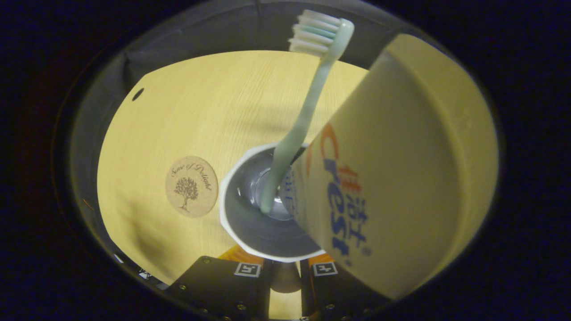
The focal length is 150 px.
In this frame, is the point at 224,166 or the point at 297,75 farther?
the point at 297,75

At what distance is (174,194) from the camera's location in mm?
151

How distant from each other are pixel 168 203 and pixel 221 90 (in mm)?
219

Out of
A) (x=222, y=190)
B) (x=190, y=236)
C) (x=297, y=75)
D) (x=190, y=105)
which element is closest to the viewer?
(x=222, y=190)

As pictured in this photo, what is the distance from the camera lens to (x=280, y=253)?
6.9 centimetres

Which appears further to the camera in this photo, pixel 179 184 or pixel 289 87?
pixel 289 87

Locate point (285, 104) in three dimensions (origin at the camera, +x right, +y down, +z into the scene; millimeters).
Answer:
(-1, -98, 190)

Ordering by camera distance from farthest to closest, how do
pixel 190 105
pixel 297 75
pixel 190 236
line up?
1. pixel 297 75
2. pixel 190 105
3. pixel 190 236

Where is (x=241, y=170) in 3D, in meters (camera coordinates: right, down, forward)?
(-0.025, 0.003, 0.077)

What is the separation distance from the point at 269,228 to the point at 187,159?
0.493 ft

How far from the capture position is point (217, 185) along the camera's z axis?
0.16m

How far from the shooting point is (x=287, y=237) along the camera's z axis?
0.314ft

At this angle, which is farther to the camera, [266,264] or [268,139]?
[268,139]

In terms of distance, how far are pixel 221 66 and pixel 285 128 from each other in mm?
221

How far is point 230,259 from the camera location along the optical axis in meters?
0.07

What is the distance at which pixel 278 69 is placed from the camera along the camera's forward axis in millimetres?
204

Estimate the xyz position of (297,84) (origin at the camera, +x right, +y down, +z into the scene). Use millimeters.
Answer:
(18, -150, 199)

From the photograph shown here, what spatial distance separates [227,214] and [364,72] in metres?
0.37

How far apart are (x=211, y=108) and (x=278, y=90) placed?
0.356ft

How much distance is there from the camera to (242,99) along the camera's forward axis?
18.6 centimetres

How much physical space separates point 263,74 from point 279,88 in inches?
2.07

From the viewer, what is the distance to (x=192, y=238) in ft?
0.47

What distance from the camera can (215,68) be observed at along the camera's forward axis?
199 mm
